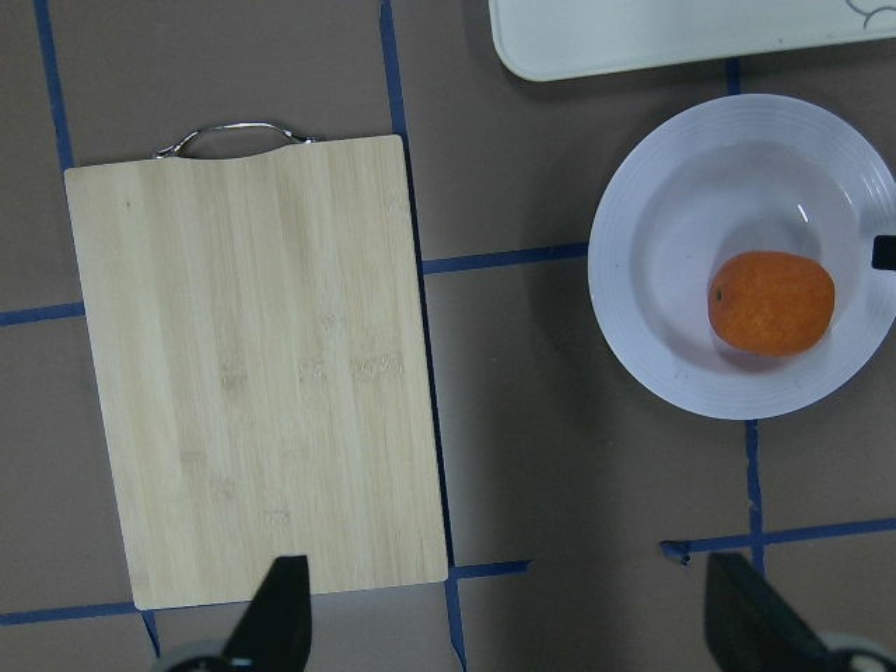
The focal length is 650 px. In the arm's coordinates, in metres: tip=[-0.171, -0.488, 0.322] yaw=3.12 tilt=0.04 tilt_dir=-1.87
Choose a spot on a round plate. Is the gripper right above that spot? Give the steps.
Round plate: pixel (742, 174)
Going straight down, the gripper lands at: (467, 381)
Error right in the picture ~ 0.197 m
Error up in the picture ~ 0.145 m
Picture right, in the arm's axes = (cos(yaw), sin(yaw)) = (cos(3.12), sin(3.12)) = (-1.000, 0.022)
Picture up, in the arm's axes = (-sin(yaw), cos(yaw)) = (-0.022, -1.000)
Move = error right * picture right + error up * picture up = 0.197 * (-1.000, 0.022) + 0.145 * (-0.022, -1.000) = (-0.200, -0.141) m
Goal = tip + move = (-0.171, -0.488) + (-0.200, -0.141) = (-0.371, -0.629) m
Distance to move = sqrt((-0.200)**2 + (-0.141)**2) = 0.245 m
Lined up (within 0.02 m)? 0.245 >= 0.02, so no
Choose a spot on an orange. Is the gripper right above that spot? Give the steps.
Orange: pixel (770, 297)
Going straight down, the gripper lands at: (467, 381)
Error right in the picture ~ 0.193 m
Error up in the picture ~ 0.059 m
Picture right, in the arm's axes = (cos(yaw), sin(yaw)) = (cos(3.12), sin(3.12)) = (-1.000, 0.022)
Picture up, in the arm's axes = (-sin(yaw), cos(yaw)) = (-0.022, -1.000)
Move = error right * picture right + error up * picture up = 0.193 * (-1.000, 0.022) + 0.059 * (-0.022, -1.000) = (-0.194, -0.055) m
Goal = tip + move = (-0.171, -0.488) + (-0.194, -0.055) = (-0.365, -0.543) m
Distance to move = sqrt((-0.194)**2 + (-0.055)**2) = 0.202 m
Lined up (within 0.02 m)? 0.202 >= 0.02, so no
